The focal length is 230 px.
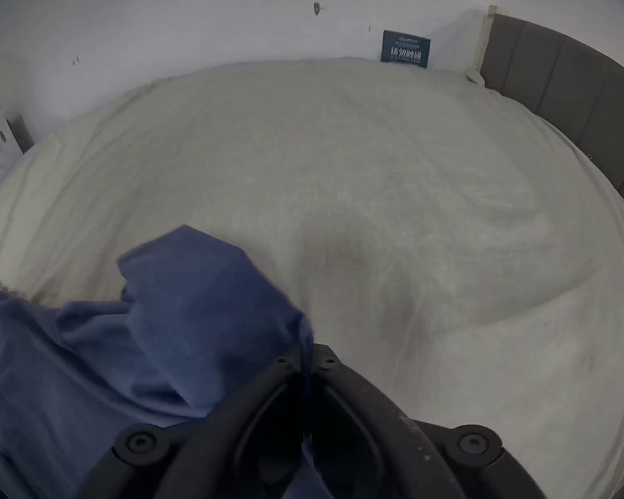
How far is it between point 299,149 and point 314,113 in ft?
0.301

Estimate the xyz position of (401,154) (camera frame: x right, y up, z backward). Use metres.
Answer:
(0.088, 0.093, -0.206)

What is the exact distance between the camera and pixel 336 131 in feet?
0.759

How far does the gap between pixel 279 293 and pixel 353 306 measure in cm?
4.1

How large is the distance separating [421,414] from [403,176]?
17.6 cm

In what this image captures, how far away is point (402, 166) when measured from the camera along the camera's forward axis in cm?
19.4

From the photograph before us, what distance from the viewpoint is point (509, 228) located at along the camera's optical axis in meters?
0.149

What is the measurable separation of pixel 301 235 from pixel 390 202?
2.86 inches

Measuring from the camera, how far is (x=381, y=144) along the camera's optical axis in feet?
0.711

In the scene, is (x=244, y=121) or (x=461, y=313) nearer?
(x=461, y=313)

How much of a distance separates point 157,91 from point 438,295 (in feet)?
2.371

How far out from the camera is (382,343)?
0.359 feet

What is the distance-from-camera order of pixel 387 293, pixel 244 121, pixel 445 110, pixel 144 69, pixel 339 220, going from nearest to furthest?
pixel 387 293 < pixel 339 220 < pixel 244 121 < pixel 445 110 < pixel 144 69

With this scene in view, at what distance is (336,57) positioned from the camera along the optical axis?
61.4cm

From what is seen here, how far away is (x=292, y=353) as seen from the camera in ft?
0.315

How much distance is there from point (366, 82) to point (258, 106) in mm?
231

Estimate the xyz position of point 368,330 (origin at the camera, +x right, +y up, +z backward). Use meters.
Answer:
(0.029, -0.042, -0.113)

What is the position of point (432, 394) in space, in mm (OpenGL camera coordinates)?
(59, -72, -91)

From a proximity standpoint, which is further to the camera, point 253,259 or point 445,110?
point 445,110

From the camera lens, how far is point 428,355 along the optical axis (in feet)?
0.340

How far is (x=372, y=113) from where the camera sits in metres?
0.264

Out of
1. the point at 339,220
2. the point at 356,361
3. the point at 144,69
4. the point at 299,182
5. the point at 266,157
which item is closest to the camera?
the point at 356,361

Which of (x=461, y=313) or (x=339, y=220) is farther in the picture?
(x=339, y=220)
